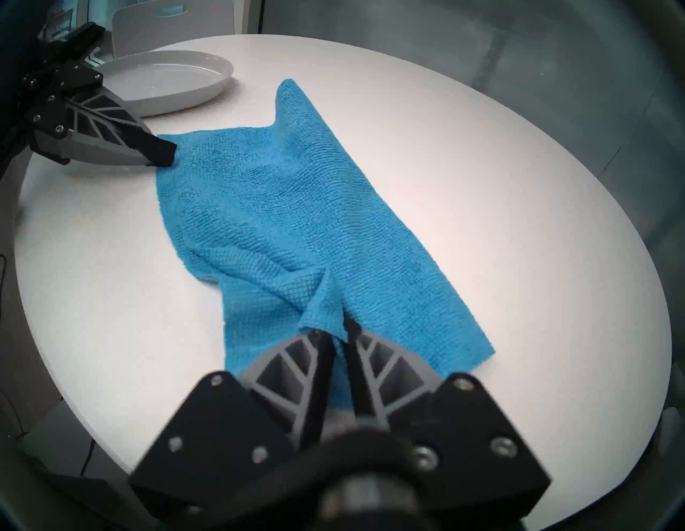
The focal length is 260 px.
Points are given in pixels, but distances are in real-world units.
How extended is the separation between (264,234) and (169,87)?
0.250 m

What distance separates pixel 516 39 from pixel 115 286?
0.986m

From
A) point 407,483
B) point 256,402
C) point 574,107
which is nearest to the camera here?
point 407,483

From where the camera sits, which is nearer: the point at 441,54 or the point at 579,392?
the point at 579,392

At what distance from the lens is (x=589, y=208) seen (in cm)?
31.7

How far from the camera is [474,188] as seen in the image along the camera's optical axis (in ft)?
0.807

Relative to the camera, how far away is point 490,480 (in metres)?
0.040

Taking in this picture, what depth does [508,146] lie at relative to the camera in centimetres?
36.8

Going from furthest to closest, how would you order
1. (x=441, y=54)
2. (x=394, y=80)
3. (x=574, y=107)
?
(x=441, y=54), (x=574, y=107), (x=394, y=80)

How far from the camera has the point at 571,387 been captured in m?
0.128

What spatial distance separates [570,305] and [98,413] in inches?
11.24

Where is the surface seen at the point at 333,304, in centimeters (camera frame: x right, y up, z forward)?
(-0.2, -1.9, 11.0)

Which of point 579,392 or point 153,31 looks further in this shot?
point 153,31

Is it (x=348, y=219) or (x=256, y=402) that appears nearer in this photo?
(x=256, y=402)

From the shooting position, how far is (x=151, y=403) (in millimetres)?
85

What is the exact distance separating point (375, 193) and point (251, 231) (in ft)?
0.282

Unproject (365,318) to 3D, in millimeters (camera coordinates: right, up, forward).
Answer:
(12, -26, 117)

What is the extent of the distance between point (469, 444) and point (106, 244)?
172mm

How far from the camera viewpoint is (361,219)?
0.499 ft

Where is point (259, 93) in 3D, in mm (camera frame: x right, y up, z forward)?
(-89, 187, 275)

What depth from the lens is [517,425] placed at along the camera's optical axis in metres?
0.109

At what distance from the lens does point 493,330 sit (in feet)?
0.470

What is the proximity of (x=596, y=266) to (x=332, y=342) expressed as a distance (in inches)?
11.45
